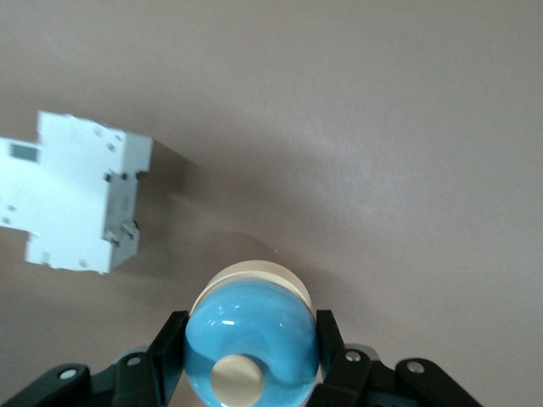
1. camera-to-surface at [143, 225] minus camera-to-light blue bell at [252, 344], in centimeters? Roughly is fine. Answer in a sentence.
Depth difference is 8 cm.
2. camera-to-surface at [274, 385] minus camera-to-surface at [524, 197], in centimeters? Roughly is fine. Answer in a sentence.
Depth difference is -7 cm.
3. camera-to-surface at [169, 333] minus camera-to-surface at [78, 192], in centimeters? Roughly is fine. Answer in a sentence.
Depth difference is -3 cm.
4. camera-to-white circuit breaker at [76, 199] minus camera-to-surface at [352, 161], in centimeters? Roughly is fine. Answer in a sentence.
Depth difference is -3 cm.
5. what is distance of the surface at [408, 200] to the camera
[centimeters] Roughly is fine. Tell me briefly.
20 cm.
